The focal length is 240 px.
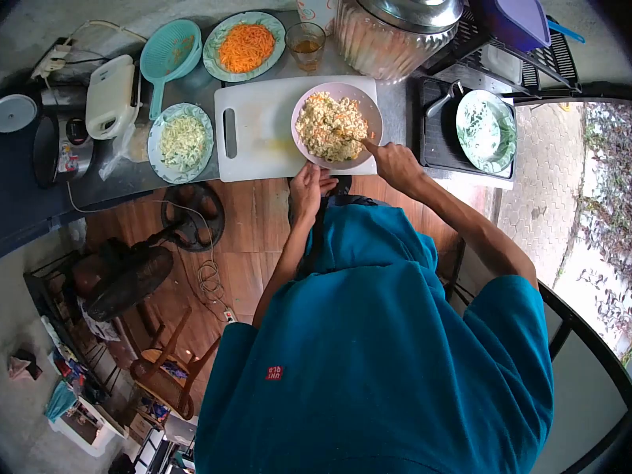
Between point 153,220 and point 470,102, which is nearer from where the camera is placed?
point 470,102

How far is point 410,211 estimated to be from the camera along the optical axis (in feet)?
4.441

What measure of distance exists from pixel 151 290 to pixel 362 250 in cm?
91.0

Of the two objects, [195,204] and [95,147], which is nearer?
[95,147]

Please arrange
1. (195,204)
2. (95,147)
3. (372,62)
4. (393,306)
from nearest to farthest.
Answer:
(393,306) → (372,62) → (95,147) → (195,204)

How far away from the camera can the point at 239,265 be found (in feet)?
4.967

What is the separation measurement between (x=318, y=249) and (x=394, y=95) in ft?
1.377

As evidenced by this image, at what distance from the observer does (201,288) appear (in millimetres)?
1594

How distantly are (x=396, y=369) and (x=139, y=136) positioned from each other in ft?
2.471

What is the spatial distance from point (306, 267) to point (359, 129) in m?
0.323

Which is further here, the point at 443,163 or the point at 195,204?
the point at 195,204

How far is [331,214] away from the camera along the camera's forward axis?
0.537 m

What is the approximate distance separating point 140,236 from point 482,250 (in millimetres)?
1860

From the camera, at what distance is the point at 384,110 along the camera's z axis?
0.515m

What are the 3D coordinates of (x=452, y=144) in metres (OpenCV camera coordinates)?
(0.336, -0.225, 0.492)

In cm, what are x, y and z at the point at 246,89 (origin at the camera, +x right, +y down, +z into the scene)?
(-16.7, -37.0, 50.3)

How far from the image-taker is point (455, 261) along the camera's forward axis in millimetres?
1411

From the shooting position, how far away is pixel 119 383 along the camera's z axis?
1629mm

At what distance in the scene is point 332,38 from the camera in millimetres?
442

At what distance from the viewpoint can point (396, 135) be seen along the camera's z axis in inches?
20.90

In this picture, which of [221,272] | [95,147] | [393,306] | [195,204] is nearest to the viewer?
[393,306]

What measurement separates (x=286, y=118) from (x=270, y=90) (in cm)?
8.6

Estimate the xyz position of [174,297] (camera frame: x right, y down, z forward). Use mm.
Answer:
(-1098, 473, 1609)
